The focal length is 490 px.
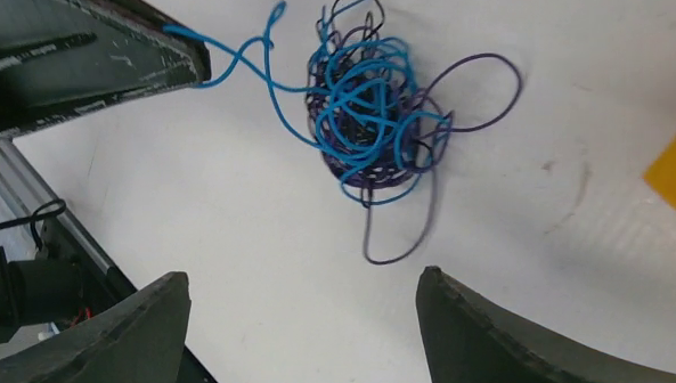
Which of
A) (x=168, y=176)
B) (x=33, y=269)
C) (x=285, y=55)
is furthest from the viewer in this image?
(x=33, y=269)

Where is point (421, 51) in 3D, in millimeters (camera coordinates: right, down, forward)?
(44, -74, 271)

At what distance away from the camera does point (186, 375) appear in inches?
14.64

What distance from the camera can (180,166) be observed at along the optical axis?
15.36 inches

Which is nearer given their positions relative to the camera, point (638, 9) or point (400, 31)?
point (638, 9)

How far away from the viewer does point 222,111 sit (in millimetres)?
364

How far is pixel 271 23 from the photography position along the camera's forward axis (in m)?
0.34

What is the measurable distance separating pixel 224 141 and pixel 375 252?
5.94 inches

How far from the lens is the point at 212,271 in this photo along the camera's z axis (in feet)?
1.18

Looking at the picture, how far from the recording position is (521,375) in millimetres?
78

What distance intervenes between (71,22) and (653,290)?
0.771 ft

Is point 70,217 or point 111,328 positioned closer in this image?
point 111,328

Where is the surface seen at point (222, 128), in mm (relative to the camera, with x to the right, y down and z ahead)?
(-86, -47, 362)

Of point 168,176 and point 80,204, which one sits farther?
point 80,204

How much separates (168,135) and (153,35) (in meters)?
0.26

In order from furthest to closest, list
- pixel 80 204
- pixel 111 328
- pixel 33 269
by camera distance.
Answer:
pixel 80 204, pixel 33 269, pixel 111 328

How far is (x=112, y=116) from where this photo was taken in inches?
18.11

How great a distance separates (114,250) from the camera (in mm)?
445

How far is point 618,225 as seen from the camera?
0.694 ft

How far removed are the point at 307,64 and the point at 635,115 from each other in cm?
18.5

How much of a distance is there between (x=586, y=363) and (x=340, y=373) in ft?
0.75

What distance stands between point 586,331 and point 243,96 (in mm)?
256

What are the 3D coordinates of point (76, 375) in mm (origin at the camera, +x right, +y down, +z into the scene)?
(-41, 29, 72)
